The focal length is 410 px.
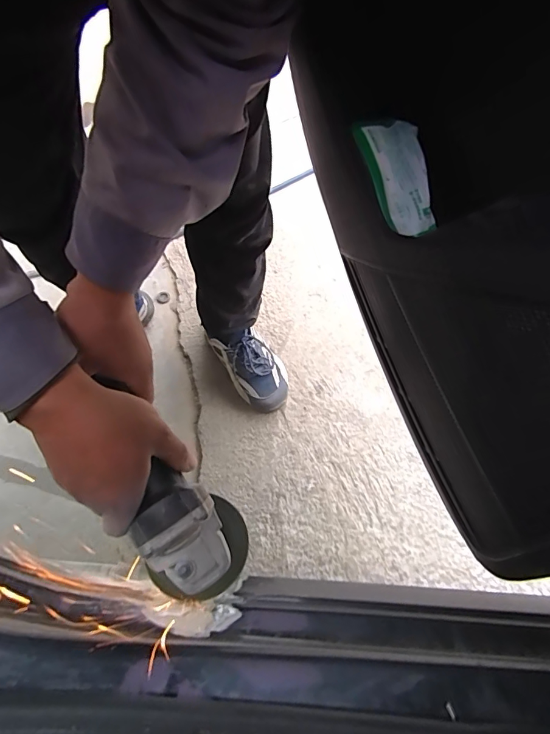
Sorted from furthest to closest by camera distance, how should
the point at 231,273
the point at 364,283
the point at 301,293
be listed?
the point at 301,293, the point at 231,273, the point at 364,283

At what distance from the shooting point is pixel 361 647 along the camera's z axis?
37.4cm

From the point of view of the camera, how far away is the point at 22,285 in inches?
11.35

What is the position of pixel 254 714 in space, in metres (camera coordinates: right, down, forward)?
(-0.015, 0.262, 0.309)

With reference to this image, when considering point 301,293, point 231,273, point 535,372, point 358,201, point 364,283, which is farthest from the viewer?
point 301,293

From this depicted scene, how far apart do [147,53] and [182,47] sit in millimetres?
24

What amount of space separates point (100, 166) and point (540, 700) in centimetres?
53.2

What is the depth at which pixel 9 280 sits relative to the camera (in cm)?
27.8

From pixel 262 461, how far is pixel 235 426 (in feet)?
0.316

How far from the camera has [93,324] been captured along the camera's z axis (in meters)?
0.330

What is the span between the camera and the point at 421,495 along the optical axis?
0.749m

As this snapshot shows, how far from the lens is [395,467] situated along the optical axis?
778 mm

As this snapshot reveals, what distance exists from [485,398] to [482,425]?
0.018 metres

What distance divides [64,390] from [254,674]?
0.905 ft

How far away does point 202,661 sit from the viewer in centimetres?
34.1

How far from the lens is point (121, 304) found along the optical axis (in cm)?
34.2

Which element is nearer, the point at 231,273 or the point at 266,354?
the point at 231,273

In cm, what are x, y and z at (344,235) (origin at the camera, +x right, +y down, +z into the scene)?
(6.7, -12.7, 39.6)

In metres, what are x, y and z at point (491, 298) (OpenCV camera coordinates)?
(0.115, -0.036, 0.217)

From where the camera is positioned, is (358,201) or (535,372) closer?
(535,372)

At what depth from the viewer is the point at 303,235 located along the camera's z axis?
1.045 metres

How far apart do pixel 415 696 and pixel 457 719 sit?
0.106 ft
